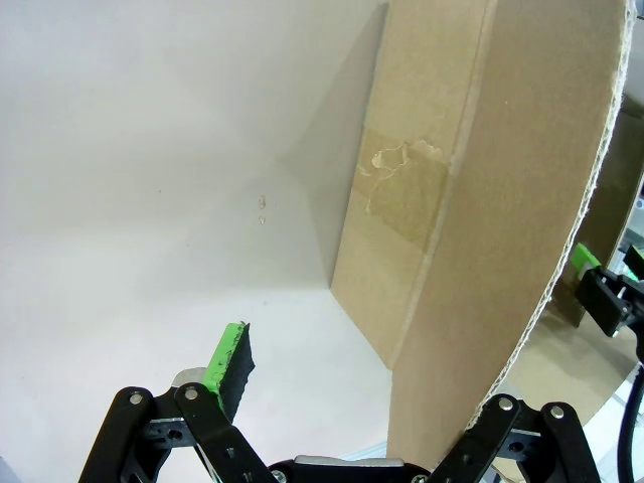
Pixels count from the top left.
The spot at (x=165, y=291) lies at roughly 259 millimetres from the camera.
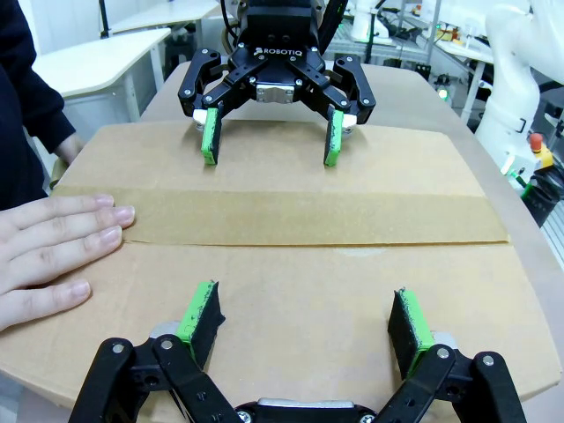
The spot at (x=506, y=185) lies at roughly 399 millimetres from the camera.
